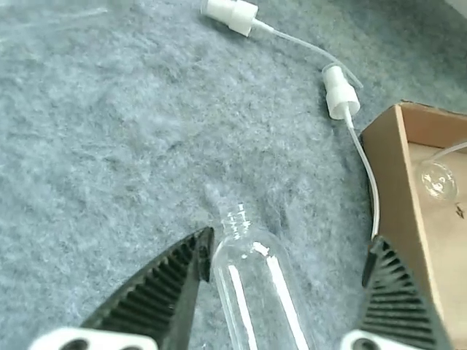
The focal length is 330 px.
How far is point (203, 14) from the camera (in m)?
0.26
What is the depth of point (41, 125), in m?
0.20
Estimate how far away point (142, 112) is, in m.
0.22
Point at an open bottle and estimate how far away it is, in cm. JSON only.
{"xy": [255, 292], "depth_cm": 19.5}
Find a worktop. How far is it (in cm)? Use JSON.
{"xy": [110, 146], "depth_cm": 20.3}
